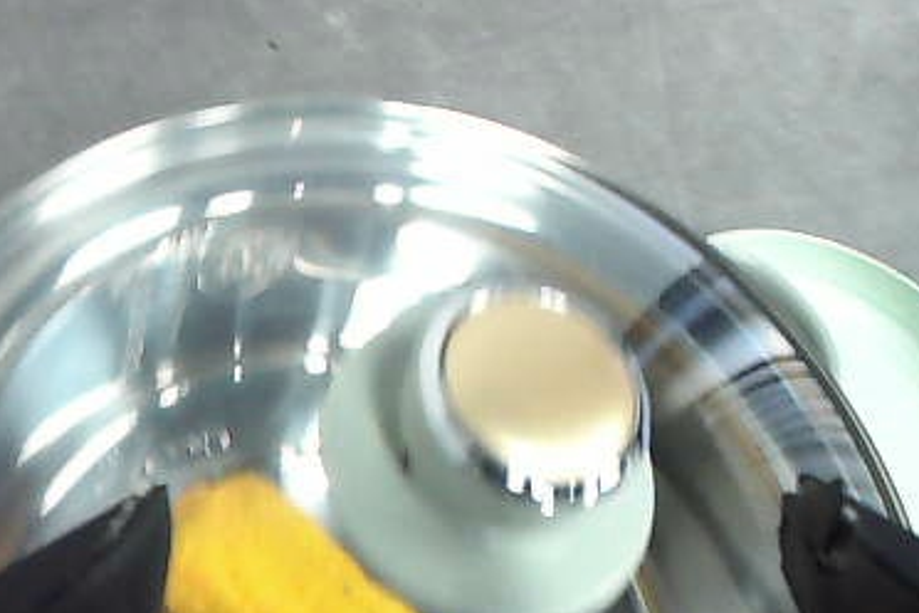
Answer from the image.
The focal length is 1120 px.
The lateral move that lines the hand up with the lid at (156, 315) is 81 mm to the left.
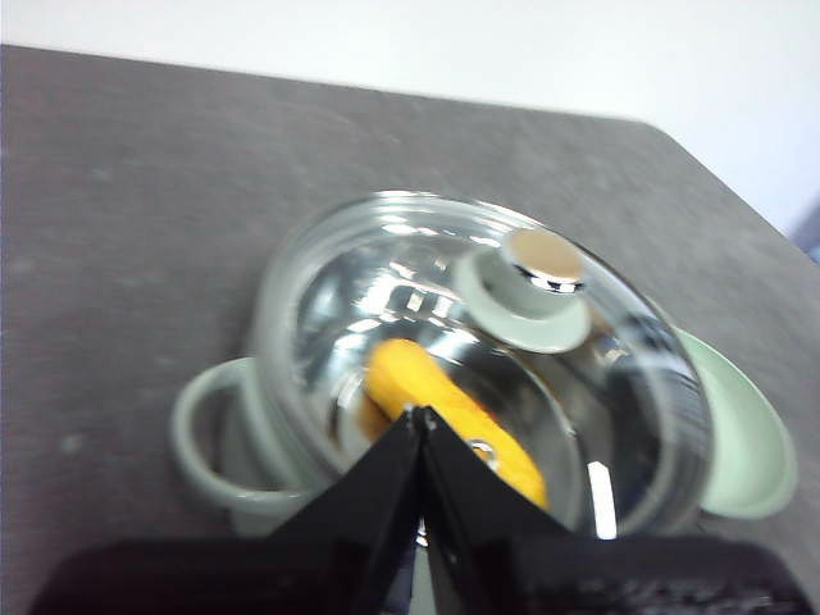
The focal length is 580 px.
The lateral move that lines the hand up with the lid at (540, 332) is 55 mm to the right.
